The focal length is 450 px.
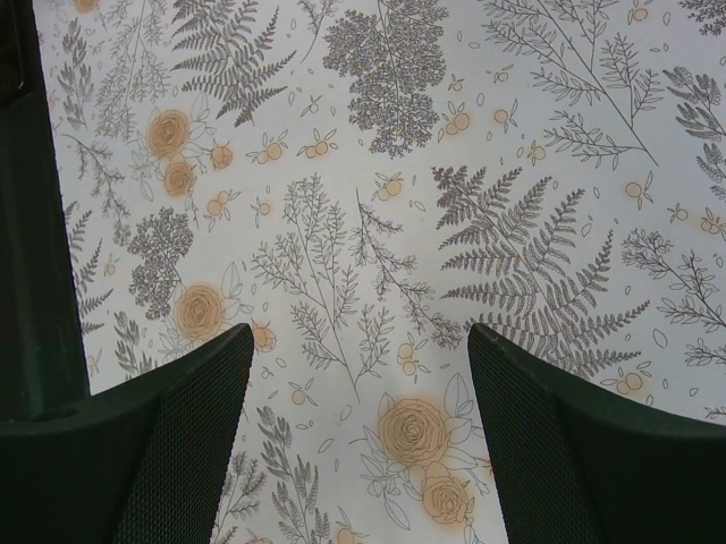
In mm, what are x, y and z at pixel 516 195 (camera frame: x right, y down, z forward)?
(92, -49, 267)

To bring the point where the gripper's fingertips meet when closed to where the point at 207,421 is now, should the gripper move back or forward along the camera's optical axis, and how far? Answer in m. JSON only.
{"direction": "back", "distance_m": 0.042}

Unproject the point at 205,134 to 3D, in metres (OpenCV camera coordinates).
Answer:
(-0.121, -0.109, 0.340)

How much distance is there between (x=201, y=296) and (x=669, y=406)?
29.7 cm

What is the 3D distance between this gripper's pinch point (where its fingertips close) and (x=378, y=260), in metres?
0.141

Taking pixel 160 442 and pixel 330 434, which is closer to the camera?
pixel 160 442

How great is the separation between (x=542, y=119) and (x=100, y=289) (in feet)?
1.128

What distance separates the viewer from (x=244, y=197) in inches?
12.68

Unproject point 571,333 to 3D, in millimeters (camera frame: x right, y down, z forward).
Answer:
(116, 32, 249)

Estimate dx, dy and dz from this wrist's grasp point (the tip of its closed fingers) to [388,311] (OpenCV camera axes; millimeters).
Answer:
(17, 2, 131)

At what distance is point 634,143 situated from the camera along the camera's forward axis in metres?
0.252

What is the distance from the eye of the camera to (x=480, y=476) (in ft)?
0.828

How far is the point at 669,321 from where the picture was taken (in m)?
0.235

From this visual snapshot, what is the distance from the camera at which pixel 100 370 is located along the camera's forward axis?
1.113 feet

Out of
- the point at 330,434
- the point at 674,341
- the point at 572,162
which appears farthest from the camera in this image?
the point at 330,434

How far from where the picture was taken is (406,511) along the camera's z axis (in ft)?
0.857

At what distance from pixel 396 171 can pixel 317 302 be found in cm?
10.0

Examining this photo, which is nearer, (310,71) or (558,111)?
(558,111)

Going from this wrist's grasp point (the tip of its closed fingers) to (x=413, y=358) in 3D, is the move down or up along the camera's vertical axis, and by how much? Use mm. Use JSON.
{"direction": "down", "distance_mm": 31}

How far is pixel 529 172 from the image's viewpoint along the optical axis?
0.876 ft

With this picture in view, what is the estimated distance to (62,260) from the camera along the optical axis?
365 millimetres

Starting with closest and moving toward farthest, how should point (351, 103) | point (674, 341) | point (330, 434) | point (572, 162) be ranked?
point (674, 341) → point (572, 162) → point (330, 434) → point (351, 103)

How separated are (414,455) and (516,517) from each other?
0.167 m

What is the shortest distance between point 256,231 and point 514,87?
0.194 metres

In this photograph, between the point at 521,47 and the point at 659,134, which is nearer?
the point at 659,134

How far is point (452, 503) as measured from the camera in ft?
0.835

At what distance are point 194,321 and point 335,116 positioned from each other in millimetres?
177
